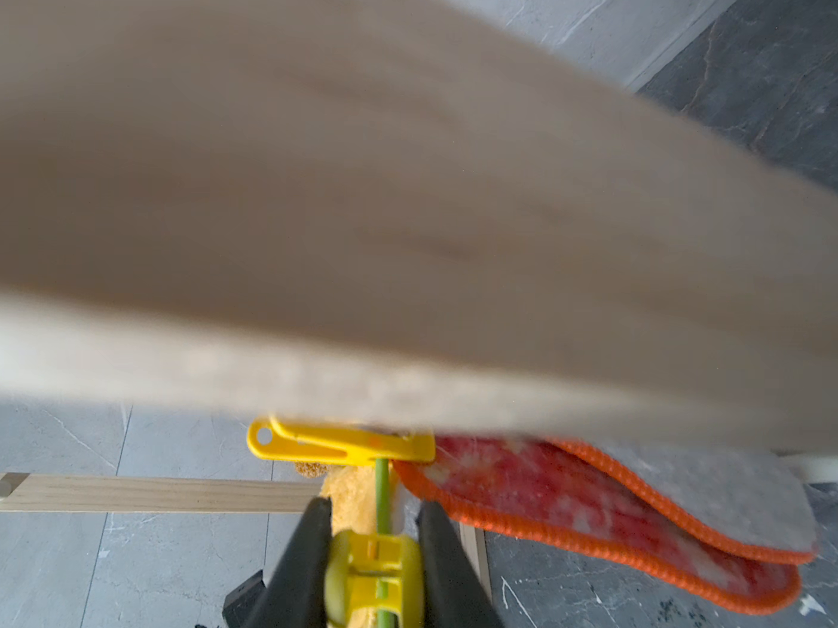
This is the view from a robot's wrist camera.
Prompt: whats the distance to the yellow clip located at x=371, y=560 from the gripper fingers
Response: 11 millimeters

